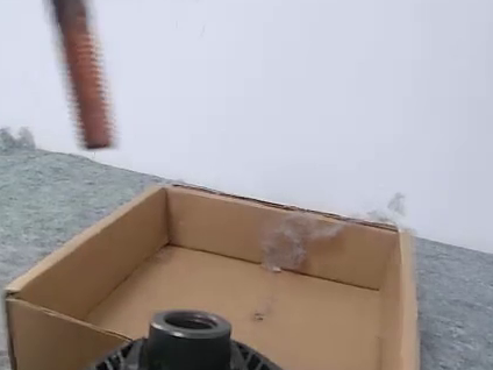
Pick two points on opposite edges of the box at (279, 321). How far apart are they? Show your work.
Physical size: about 17.2 cm
Opposite edges: (41, 261), (418, 356)
Apparent size = sqrt((418 - 41)^2 + (356 - 261)^2) = 389 px
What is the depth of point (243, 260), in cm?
36.4
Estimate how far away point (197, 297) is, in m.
0.316
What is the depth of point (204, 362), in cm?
11.6
